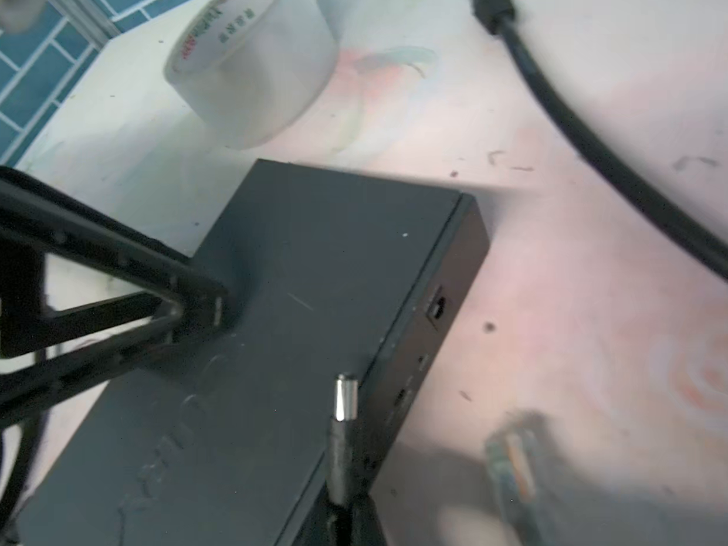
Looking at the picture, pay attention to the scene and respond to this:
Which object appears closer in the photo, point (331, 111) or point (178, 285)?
point (178, 285)

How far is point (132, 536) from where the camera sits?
10.6 cm

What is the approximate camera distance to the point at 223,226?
0.156 meters

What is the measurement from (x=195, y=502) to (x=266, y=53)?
0.187 m

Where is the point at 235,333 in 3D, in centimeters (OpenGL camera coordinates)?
(-4.2, -1.9, -12.6)

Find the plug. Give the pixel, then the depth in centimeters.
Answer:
[345, 403], 8.6 centimeters

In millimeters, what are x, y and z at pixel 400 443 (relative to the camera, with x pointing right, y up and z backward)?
(10, -46, -114)

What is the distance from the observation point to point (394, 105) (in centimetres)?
19.1

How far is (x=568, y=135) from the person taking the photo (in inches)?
5.07

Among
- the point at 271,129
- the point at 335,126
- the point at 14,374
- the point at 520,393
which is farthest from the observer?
the point at 271,129

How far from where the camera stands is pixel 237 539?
9.1 cm

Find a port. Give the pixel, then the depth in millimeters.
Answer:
(439, 307), 115 millimeters

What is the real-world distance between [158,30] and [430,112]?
17.25 inches

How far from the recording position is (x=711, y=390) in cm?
9.1

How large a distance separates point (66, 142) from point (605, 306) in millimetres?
523

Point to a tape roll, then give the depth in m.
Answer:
(254, 48), 0.195 m

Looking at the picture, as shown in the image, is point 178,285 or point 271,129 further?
point 271,129

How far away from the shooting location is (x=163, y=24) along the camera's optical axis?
18.25 inches

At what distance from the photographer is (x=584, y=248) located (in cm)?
11.9
